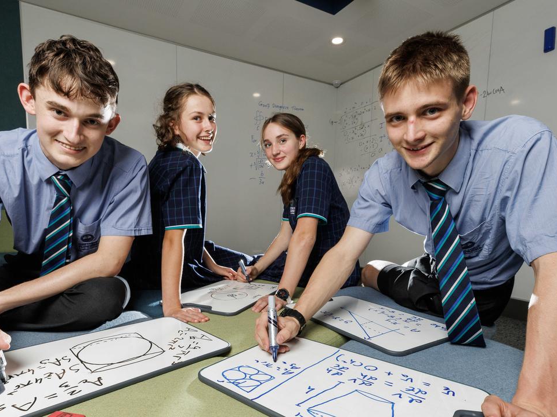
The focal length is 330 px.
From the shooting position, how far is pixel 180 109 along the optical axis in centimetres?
145

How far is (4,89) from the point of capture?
2.36 m

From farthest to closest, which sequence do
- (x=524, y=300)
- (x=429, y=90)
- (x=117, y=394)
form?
(x=524, y=300) → (x=429, y=90) → (x=117, y=394)

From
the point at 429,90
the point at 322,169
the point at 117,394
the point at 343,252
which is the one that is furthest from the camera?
the point at 322,169

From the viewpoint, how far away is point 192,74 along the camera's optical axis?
3.10 metres

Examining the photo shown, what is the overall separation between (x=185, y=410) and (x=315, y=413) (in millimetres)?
201

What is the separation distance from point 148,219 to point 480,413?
937mm

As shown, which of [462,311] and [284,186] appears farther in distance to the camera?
[284,186]

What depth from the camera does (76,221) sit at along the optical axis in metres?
1.01

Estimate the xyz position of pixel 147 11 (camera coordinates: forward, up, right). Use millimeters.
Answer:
(2479, 1497, -994)

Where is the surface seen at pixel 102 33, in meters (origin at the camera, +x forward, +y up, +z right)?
(2.65, 1.43, -1.44)

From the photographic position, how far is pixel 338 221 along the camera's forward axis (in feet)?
5.36

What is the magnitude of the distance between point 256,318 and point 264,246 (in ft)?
8.69

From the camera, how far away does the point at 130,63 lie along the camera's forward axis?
9.12 feet

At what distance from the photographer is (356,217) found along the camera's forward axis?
3.33ft

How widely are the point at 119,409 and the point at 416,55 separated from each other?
3.13ft

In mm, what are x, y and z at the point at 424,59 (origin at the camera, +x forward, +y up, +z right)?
(804, 357, 347)

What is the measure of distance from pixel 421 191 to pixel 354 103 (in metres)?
3.12

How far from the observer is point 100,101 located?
87 centimetres

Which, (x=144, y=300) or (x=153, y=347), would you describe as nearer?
(x=153, y=347)

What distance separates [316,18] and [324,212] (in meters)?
1.96

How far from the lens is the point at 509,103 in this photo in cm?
240

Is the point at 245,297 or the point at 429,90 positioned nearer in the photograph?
the point at 429,90
